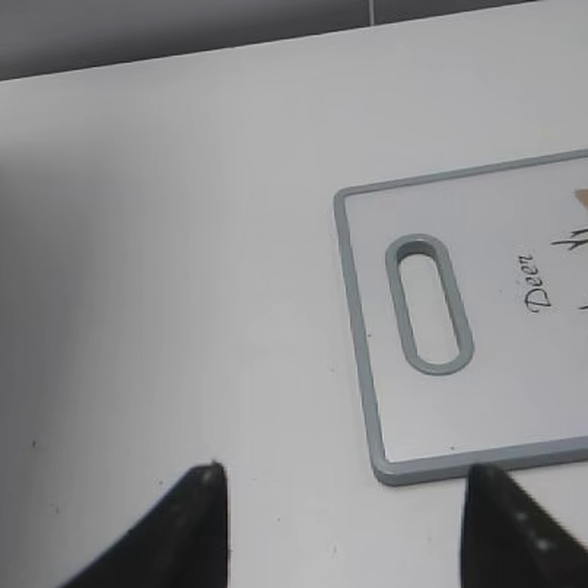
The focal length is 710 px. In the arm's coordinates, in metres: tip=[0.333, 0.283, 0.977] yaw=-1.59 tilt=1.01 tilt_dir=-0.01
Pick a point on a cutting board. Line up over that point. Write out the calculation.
Cutting board: pixel (571, 358)
Going straight down, the gripper lands: below the image
Error right in the image ≈ 0.126 m
Error up in the image ≈ 0.181 m
Image right, in the arm's axes = (cos(yaw), sin(yaw)) = (cos(-1.59), sin(-1.59)) = (-0.019, -1.000)
Image up, in the arm's axes = (-sin(yaw), cos(yaw)) = (1.000, -0.019)
Move = error right × image right + error up × image up = 0.126 × (-0.019, -1.000) + 0.181 × (1.000, -0.019) = (0.179, -0.129) m
New position = tip + move = (0.333, 0.283) + (0.179, -0.129) = (0.512, 0.154) m
Length of the move = √(0.179² + (-0.129)²) = 0.221 m
Lined up to begin with (within 0.02 m)? 0.221 ≥ 0.02, so no
